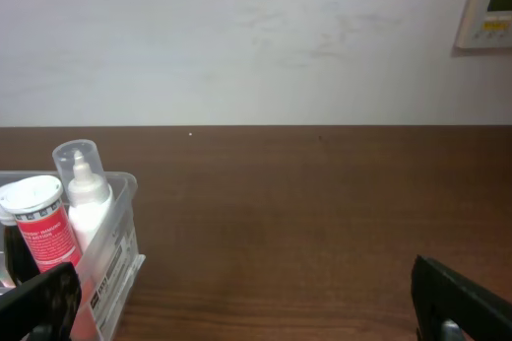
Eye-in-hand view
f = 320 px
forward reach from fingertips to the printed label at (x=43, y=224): 9.5cm
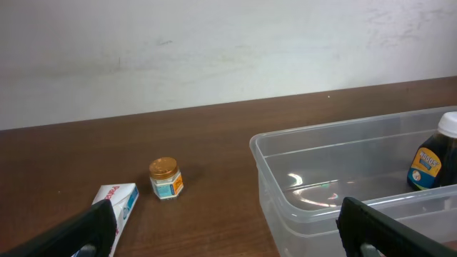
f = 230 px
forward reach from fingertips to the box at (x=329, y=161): 19.9cm
